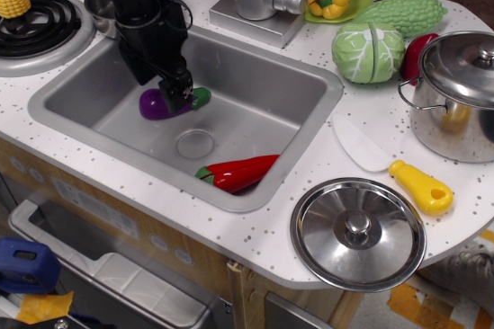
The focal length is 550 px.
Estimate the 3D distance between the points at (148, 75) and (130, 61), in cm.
3.2
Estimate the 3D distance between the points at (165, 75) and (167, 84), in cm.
1.6
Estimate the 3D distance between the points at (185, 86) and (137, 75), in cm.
8.3
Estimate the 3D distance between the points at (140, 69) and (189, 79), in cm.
7.3
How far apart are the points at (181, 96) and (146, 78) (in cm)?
6.1
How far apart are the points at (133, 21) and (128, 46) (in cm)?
7.3
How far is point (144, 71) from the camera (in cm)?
55.4
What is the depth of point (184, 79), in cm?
48.5
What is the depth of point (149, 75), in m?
0.563
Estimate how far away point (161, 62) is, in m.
0.488
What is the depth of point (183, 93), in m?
0.494
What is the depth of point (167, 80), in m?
0.493
